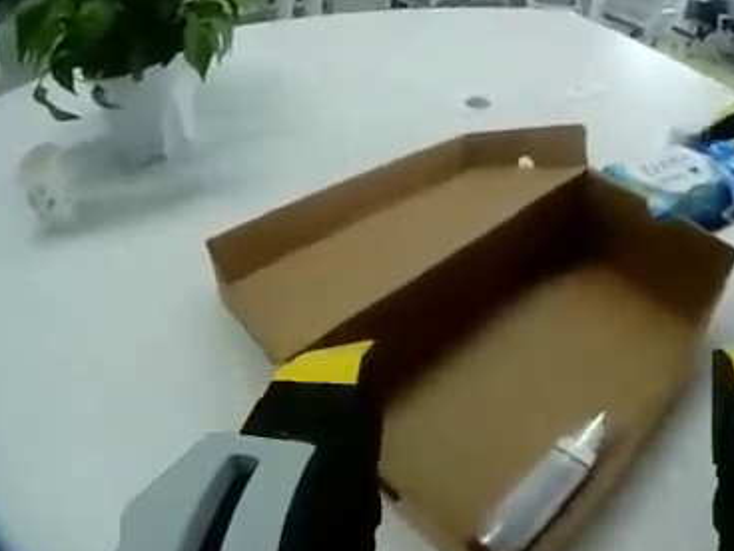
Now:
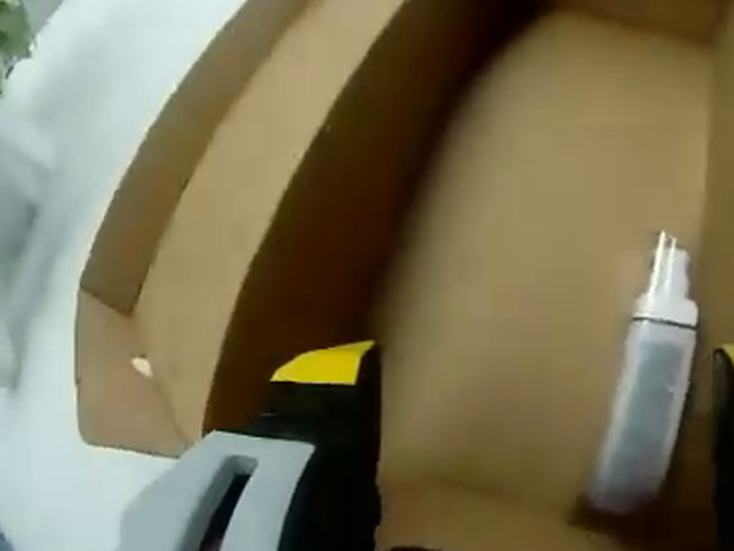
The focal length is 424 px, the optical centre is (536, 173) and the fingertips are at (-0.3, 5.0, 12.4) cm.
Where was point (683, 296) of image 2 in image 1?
[591, 449]
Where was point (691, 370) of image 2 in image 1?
[574, 490]
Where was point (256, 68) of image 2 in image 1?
[389, 203]
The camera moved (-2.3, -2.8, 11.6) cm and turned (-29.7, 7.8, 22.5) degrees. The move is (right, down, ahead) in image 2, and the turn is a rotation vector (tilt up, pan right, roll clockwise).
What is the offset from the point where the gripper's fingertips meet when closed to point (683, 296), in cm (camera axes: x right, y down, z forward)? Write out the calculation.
Match in image 1: (591, 449)
Lens distortion: too large to triangulate
Estimated depth ≈ 16.3 cm
Right of the camera ≈ 6.1 cm
Down from the camera ≈ 5.1 cm
Offset = (right, down, depth) − fingertips = (6.1, 5.1, 16.3) − (-0.3, 5.0, 12.4) = (6.4, 0.1, 3.9) cm
Between the fingers? no
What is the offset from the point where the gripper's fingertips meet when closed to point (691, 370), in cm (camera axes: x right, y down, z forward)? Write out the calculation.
Match in image 1: (574, 490)
Lens distortion: too large to triangulate
Estimated depth ≈ 15.4 cm
Right of the camera ≈ 6.4 cm
Down from the camera ≈ 8.2 cm
Offset = (right, down, depth) − fingertips = (6.4, 8.2, 15.4) − (-0.3, 5.0, 12.4) = (6.7, 3.2, 3.0) cm
Between the fingers? no
